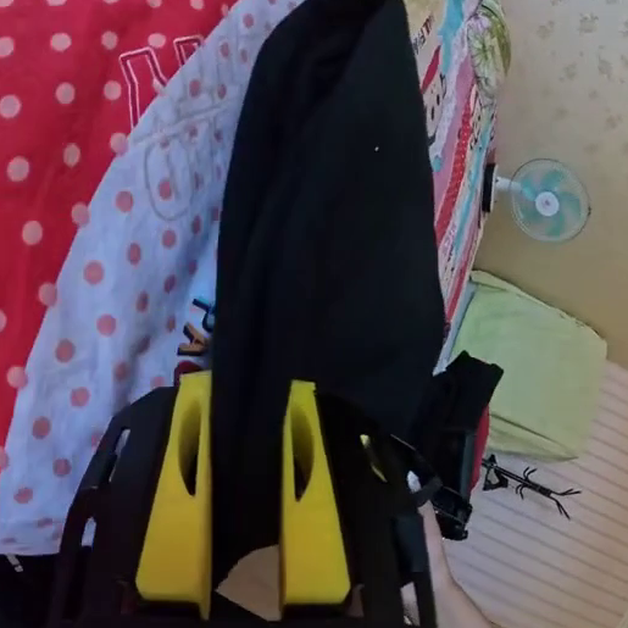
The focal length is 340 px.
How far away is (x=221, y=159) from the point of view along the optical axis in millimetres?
189

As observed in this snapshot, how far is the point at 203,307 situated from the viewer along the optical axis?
0.650ft

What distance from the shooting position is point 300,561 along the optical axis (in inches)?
2.33

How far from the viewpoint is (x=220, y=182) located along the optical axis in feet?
0.631

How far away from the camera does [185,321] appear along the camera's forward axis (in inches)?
7.39

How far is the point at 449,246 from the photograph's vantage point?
942mm
